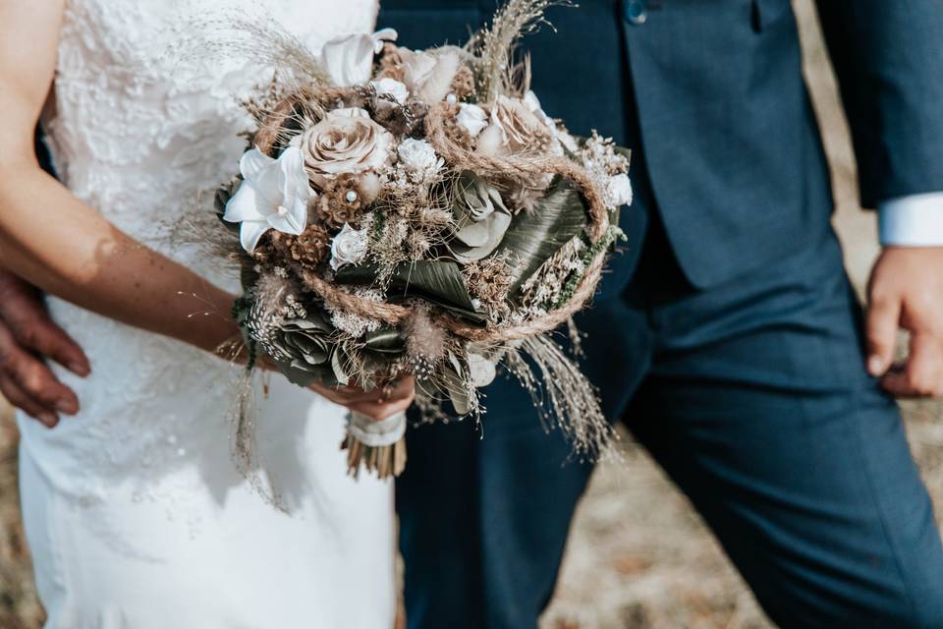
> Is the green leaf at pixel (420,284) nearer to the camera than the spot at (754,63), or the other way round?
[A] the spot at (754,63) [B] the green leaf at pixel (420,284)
B
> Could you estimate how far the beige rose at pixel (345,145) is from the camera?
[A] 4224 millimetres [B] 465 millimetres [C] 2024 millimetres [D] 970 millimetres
D
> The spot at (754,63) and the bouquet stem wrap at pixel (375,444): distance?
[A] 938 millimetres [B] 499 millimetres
B
